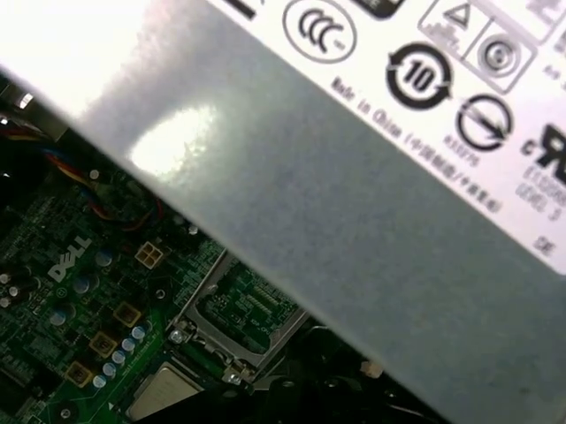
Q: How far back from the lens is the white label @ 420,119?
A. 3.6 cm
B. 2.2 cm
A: A.
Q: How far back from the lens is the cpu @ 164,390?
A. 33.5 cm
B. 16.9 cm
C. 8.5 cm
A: B.
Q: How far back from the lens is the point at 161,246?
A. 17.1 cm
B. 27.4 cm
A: A.
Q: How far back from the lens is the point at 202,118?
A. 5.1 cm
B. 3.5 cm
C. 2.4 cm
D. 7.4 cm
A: B.
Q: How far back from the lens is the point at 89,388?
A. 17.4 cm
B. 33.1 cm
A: A.
